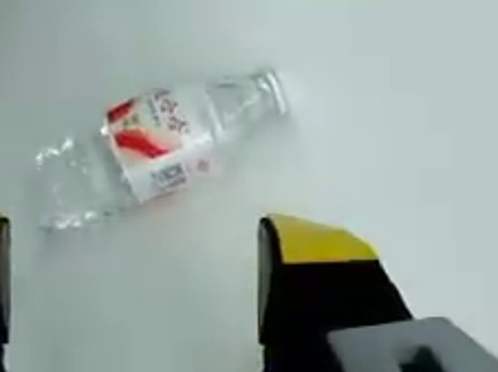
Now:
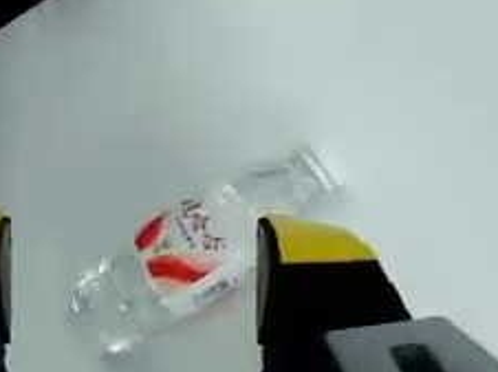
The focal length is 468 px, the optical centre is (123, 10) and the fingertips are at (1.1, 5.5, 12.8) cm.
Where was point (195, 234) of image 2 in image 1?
[162, 115]
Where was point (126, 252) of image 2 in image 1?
[93, 133]
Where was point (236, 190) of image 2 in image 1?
[204, 89]
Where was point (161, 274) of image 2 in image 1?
[126, 145]
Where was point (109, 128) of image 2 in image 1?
[90, 32]
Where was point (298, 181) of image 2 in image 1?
[255, 94]
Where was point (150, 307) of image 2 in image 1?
[109, 183]
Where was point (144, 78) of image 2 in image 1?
out of view
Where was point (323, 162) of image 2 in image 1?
[282, 84]
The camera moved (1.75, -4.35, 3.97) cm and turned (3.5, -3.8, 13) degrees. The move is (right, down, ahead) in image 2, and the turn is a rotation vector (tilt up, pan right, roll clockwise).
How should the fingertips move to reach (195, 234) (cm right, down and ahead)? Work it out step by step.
Same point in image 1: (162, 115)
Lens distortion: too large to triangulate
Estimated depth: about 20.5 cm
Right of the camera: about 3.4 cm
Down from the camera: about 10.8 cm
Offset = (right, down, depth) - fingertips = (3.4, 10.8, 20.5) - (1.1, 5.5, 12.8) = (2.3, 5.3, 7.7) cm
If I closed now, would that point be between the fingertips? no
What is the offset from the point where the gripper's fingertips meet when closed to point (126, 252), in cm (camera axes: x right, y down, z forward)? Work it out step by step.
Same point in image 1: (93, 133)
Lens distortion: too large to triangulate
Estimated depth: about 23.4 cm
Right of the camera: about 0.2 cm
Down from the camera: about 13.4 cm
Offset = (right, down, depth) - fingertips = (0.2, 13.4, 23.4) - (1.1, 5.5, 12.8) = (-0.9, 7.9, 10.6) cm
If I closed now, would that point be between the fingertips? no
